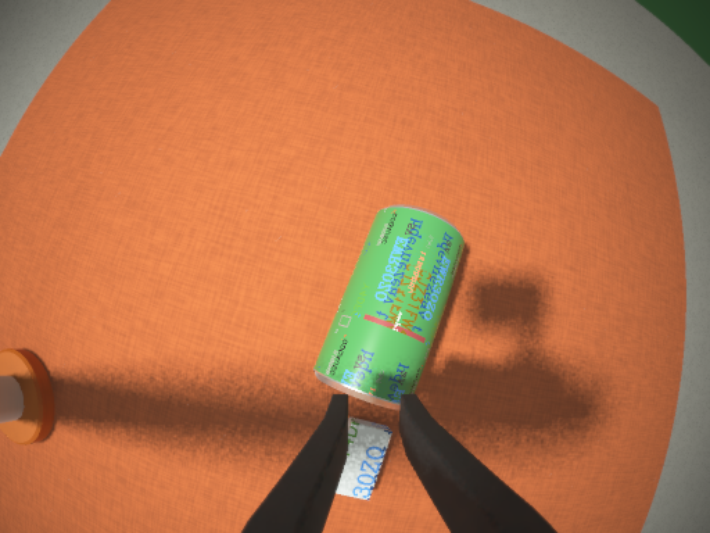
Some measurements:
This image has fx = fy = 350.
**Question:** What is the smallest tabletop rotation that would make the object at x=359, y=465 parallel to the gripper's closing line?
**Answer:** about 74°

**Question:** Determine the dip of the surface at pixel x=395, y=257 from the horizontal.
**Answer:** about 24°

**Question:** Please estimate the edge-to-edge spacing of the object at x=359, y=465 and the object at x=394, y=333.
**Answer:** about 2.0 cm

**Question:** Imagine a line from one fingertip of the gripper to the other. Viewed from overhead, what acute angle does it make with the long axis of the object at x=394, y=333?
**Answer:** about 69°

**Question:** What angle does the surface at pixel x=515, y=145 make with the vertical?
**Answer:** about 90°

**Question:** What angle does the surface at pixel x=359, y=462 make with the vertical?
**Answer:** about 90°

